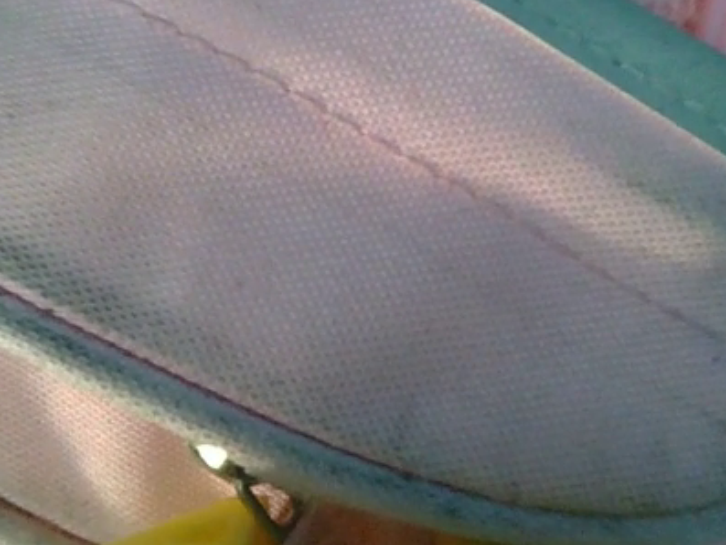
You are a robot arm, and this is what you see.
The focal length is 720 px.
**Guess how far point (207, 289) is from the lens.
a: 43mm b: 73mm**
b

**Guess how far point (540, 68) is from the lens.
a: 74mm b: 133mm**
a

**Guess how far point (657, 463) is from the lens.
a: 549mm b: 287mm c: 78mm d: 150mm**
c

